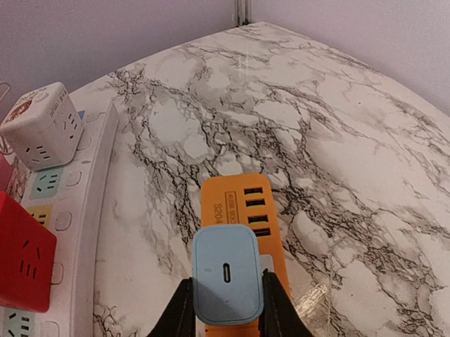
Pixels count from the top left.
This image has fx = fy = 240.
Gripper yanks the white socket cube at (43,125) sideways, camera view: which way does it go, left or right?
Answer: right
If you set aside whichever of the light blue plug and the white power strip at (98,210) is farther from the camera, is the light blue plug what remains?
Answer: yes
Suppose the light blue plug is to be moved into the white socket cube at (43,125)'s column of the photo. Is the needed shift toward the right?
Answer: no
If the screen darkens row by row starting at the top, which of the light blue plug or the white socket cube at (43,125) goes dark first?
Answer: the white socket cube
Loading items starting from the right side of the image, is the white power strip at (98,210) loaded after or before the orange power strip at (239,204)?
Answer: after
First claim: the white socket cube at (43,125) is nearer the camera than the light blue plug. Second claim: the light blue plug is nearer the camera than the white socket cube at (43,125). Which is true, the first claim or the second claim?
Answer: the second claim
